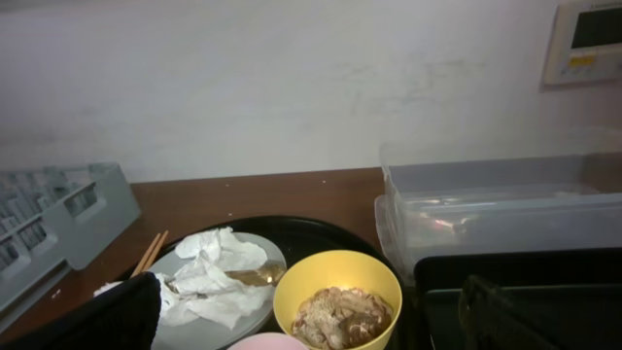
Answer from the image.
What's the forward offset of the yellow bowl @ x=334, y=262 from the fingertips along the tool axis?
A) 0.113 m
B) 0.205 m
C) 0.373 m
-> B
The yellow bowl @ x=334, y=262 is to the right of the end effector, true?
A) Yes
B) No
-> A
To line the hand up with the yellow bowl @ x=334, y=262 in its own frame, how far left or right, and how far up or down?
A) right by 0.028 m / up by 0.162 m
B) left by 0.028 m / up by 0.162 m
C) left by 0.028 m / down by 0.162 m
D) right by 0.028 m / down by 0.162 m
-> D
